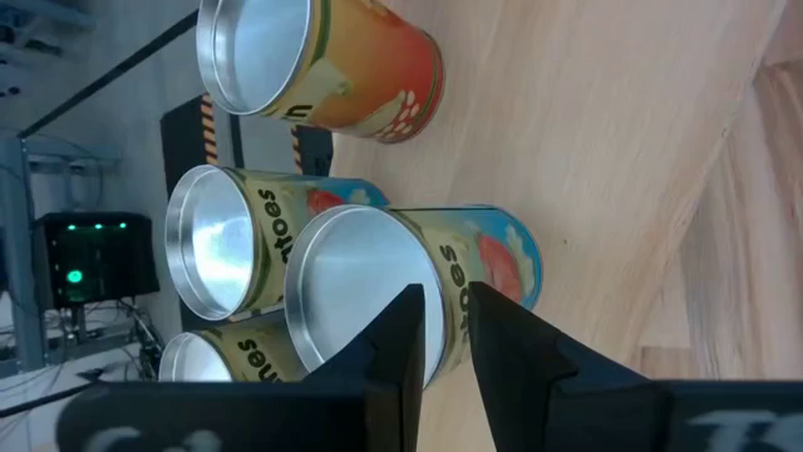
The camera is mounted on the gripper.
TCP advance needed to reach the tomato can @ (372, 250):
1.5 inches
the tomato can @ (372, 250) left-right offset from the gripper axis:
0.9 inches left
